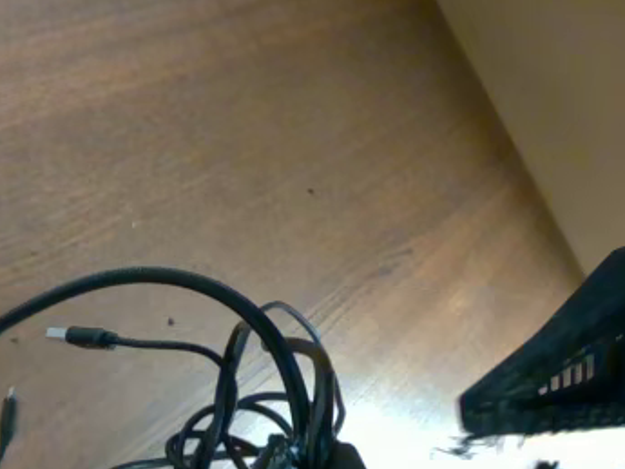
Of the surface at (540, 143) and the surface at (49, 11), the camera is farther from the surface at (540, 143).
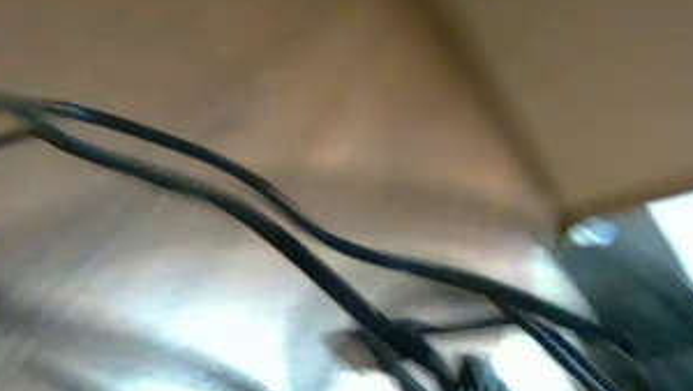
Of the surface at (21, 197) and the surface at (610, 45), the camera is farther from the surface at (610, 45).
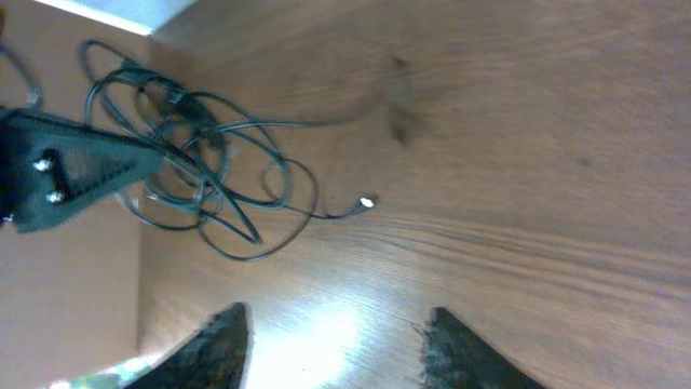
Of the surface at (538, 241) and the surface at (100, 253), the camera is farther from the surface at (100, 253).
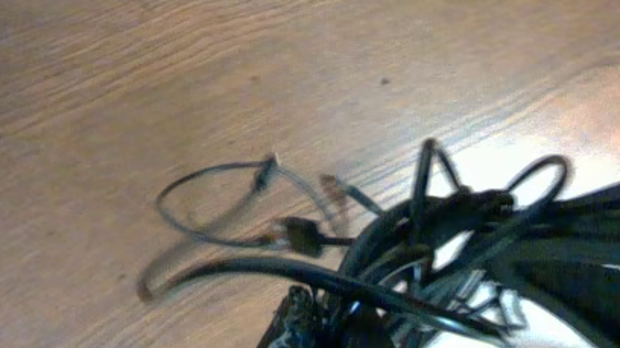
Of the surface at (408, 81) and the surface at (155, 110), the camera is farther from the surface at (408, 81).
